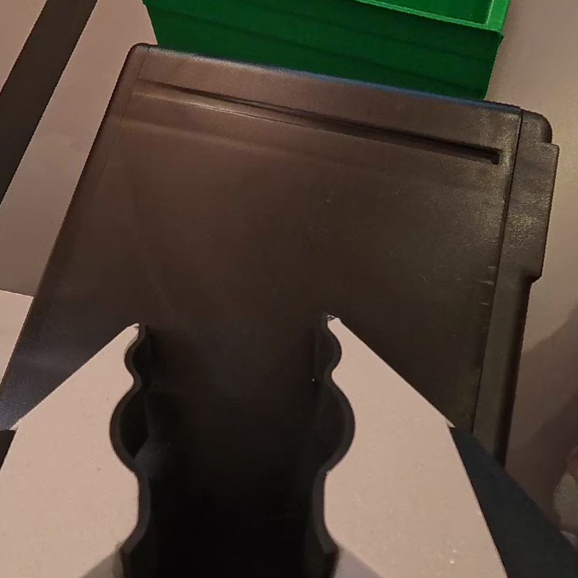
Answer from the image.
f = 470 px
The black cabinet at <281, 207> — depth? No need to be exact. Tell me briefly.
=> Relative to the camera, the black cabinet at <281, 207> sits at a depth of 17 centimeters.
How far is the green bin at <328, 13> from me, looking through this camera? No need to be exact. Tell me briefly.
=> The camera sees the green bin at <328, 13> at a depth of 39 centimeters.
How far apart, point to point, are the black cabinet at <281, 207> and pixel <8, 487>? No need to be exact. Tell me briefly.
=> A straight line from the black cabinet at <281, 207> to pixel <8, 487> would be 13 centimeters long.
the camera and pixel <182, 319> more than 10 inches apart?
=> no
